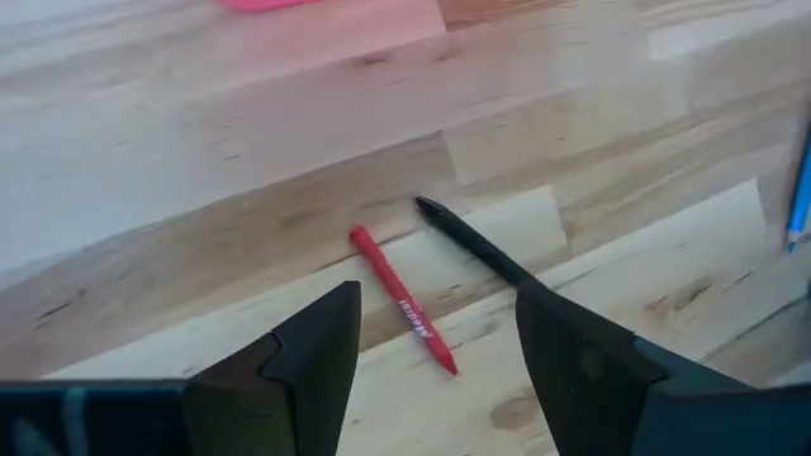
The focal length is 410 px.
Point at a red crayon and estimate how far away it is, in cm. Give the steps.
Pixel: (361, 240)
Endpoints: (354, 228), (455, 373)
Span in the image = sqrt((455 - 354)**2 + (373 - 228)**2) = 177 px
Physical span ~ 8.8 cm
Depth = focal length * physical span / span in the image = 410 * 8.8 / 177 = 20.4 cm
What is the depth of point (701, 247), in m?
0.247
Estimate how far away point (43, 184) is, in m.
0.158
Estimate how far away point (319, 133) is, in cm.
18.5
